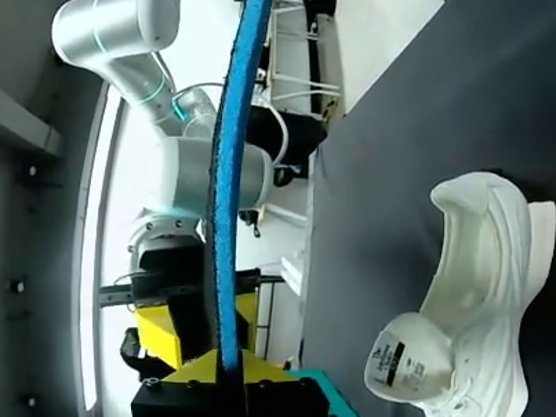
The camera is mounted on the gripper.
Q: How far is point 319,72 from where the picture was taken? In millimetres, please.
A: The camera is 3615 millimetres from point 319,72.
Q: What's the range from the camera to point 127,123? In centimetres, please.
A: Roughly 314 centimetres.
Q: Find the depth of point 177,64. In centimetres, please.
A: Around 331 centimetres.
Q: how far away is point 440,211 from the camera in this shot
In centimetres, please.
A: Its depth is about 35 centimetres.
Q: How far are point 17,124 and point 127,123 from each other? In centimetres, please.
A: Around 153 centimetres, point to point.
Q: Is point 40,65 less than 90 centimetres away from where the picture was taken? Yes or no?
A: No.
